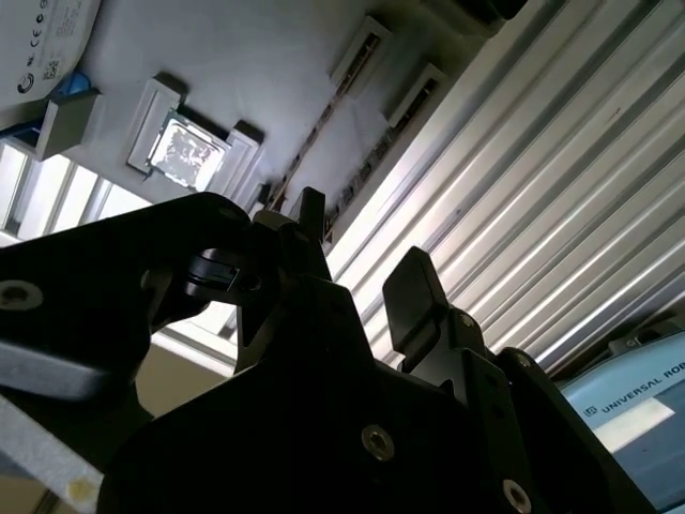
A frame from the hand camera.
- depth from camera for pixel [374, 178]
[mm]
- about 257 millimetres
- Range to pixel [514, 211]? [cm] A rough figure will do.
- about 27 centimetres
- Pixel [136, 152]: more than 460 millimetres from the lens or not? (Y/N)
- N
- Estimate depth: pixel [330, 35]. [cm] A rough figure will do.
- about 22 centimetres
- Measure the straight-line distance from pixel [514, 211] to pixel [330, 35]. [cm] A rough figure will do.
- about 16 centimetres
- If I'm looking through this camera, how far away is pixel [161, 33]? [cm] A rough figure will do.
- about 21 centimetres
